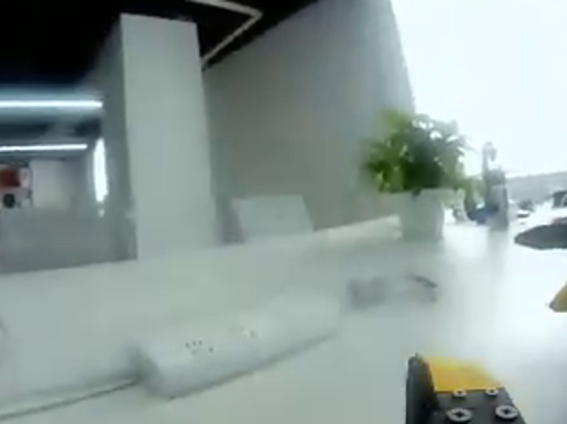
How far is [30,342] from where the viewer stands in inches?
14.34

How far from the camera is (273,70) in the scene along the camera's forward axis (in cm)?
336.4

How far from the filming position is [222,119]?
405.5 cm

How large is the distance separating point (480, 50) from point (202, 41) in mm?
2621

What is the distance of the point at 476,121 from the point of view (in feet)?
6.900

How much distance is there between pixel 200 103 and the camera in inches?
119.46

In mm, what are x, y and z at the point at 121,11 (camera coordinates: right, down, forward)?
(-1255, -1661, 2671)

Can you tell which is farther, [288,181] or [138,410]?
[288,181]

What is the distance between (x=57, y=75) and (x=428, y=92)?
11.716 ft

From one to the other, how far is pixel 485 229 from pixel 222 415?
100.7cm

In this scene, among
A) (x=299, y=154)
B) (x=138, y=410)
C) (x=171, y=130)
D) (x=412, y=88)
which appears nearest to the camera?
(x=138, y=410)

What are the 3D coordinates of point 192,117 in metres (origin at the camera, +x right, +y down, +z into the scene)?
(-0.715, -0.760, 2.993)

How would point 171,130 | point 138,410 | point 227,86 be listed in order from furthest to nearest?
point 227,86
point 171,130
point 138,410

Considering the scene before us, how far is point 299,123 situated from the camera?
321.6 cm

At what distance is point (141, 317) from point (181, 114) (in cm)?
267.6

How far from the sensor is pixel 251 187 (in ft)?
12.445

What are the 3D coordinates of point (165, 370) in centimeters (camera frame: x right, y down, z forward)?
(-8.4, 12.2, 26.8)

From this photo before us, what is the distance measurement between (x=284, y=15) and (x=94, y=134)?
115.84 inches

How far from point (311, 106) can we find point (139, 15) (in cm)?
159.9

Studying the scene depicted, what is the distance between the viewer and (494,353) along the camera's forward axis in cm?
28.3

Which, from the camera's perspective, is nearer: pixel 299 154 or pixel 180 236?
pixel 180 236

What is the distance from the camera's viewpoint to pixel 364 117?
2.708 metres

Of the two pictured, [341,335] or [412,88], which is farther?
[412,88]
